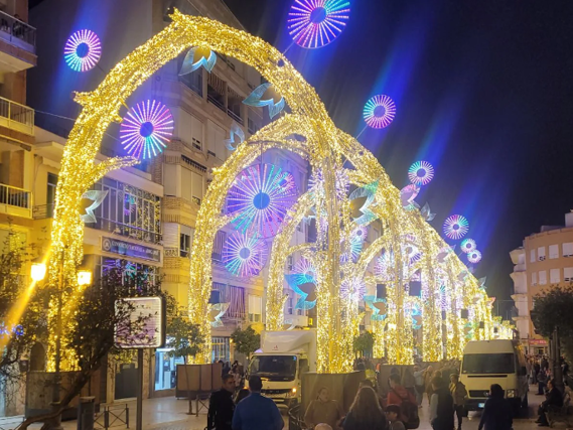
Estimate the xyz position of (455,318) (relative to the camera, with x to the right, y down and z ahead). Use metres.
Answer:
(10.44, 6.40, 46.36)

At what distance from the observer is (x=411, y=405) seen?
43.1 ft

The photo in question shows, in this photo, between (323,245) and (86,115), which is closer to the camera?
(86,115)

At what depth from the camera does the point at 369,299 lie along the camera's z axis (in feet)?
140

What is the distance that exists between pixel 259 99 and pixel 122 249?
1671 centimetres

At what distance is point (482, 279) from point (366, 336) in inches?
736

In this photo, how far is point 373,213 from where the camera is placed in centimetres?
3204

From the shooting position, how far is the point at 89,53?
2656cm

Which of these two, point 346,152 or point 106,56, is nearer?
point 346,152

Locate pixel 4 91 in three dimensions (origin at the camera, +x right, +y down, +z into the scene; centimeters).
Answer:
(-1118, -491, 3010)

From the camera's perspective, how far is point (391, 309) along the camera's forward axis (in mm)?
32928

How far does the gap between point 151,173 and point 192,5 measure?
1237 centimetres

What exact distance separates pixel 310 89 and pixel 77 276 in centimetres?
867

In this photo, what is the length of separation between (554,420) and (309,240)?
51.7 metres

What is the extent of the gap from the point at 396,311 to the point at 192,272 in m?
8.27

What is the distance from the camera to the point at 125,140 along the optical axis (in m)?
30.3

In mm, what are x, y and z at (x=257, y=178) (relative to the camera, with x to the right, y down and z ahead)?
(-1348, -1676, 34902)

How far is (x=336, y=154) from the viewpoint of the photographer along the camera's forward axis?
22494 mm

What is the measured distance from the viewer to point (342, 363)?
20.6m

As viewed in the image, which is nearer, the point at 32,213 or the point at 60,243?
the point at 60,243

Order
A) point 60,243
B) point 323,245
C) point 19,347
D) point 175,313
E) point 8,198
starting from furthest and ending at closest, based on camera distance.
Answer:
point 175,313 > point 8,198 > point 323,245 > point 60,243 > point 19,347

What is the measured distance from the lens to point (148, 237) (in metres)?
40.0

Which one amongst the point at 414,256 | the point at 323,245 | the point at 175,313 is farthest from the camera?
the point at 414,256
